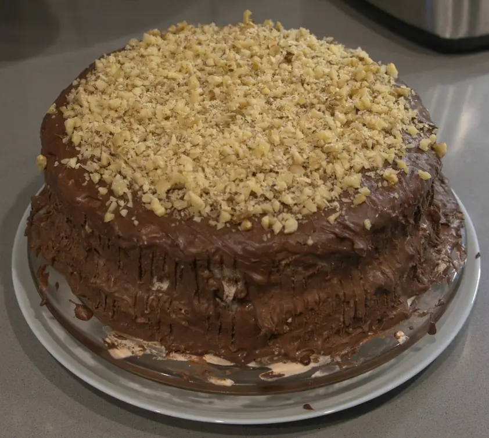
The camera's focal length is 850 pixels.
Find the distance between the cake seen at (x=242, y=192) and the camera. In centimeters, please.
51.2
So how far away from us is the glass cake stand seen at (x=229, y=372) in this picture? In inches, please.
20.5
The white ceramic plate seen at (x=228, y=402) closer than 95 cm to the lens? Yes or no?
yes
